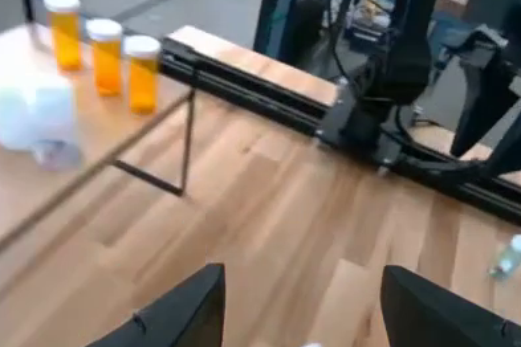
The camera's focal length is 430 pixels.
How much should the hand move in the plane perpendicular to the gripper's axis to point right at the yellow pill bottle located at (102, 28)? Use a full sentence. The horizontal and vertical correction to target the yellow pill bottle located at (102, 28) is 5.9 inches to the left and 3.0 inches up.
how much further forward from the gripper tips to the yellow pill bottle located at (102, 28)
Use a full sentence. The gripper's remaining advance to be level with the yellow pill bottle located at (102, 28) is 11.2 inches.
What's the forward offset of the yellow medicine bottle located at (141, 47) from the fingertips along the tool axis? Use a full sentence. The yellow medicine bottle located at (141, 47) lies ahead of the gripper tips, along the gripper axis, by 10.7 inches.
To aim the TCP right at the yellow medicine bottle located at (141, 47), is that up or down in the image? Use a full sentence. For pointing at the yellow medicine bottle located at (141, 47), the required shift in the wrist image is up.
How far forward along the gripper's axis does the white cap located at (61, 3) sit relative to the gripper's fingertips? Use a full sentence. Ignoring sideways offset, the white cap located at (61, 3) is ahead of the fingertips along the tool axis by 12.2 inches.
Is the yellow medicine bottle located at (141, 47) on the left or right of the gripper as seen in the photo? Use a full sentence. With respect to the fingers, the yellow medicine bottle located at (141, 47) is located on the left.
What direction, left or right, puts the gripper in line with the white cap located at (61, 3)? Use a full sentence. From the hand's current position, the white cap located at (61, 3) is to the left.
